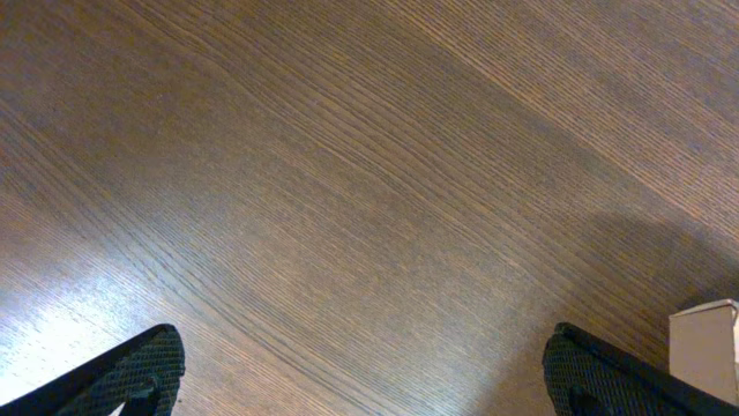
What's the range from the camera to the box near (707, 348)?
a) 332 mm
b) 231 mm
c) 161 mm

b) 231 mm

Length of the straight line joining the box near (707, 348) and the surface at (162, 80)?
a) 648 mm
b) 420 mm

b) 420 mm

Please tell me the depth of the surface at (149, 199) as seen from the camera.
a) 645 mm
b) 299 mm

b) 299 mm

